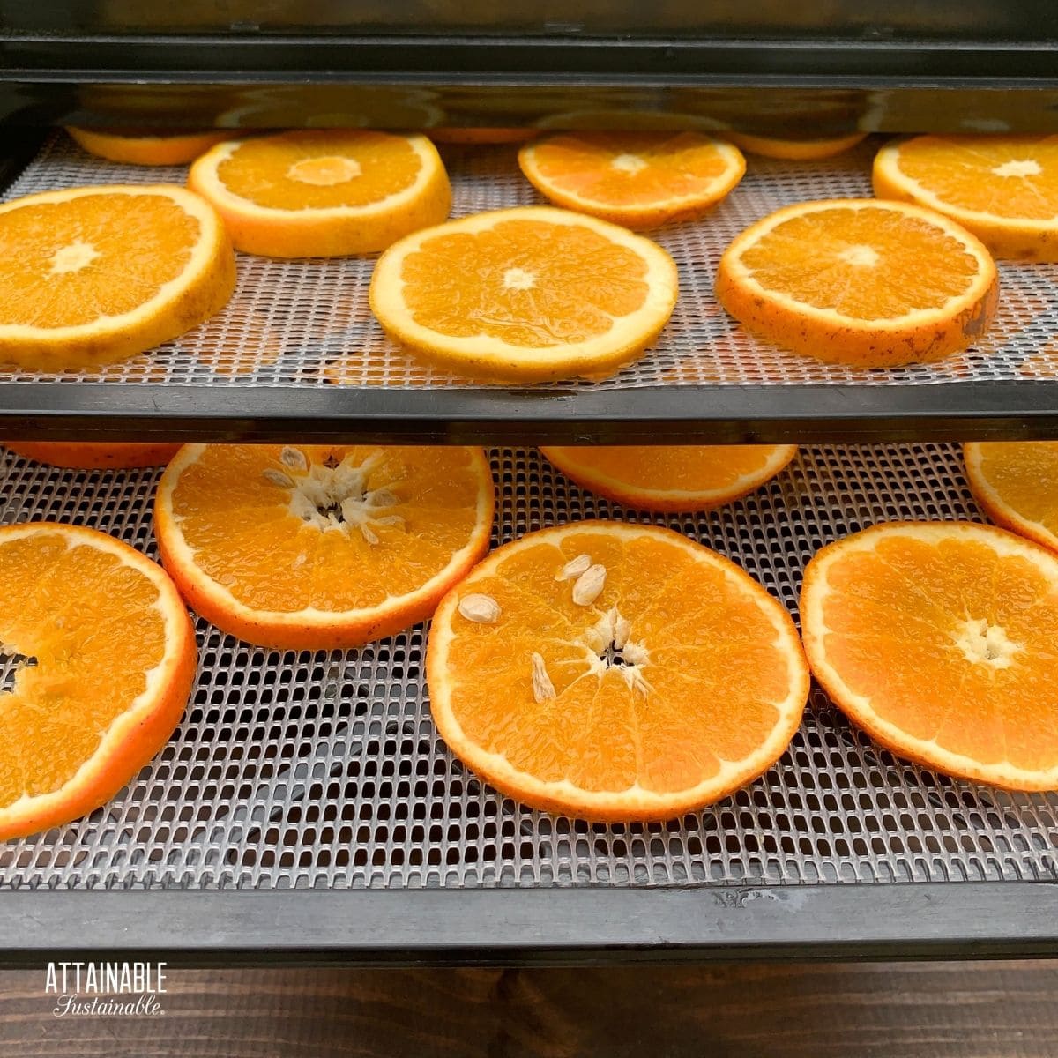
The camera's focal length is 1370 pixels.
### is the orange slice at (614, 674) thinner than 6.9 inches across
Yes

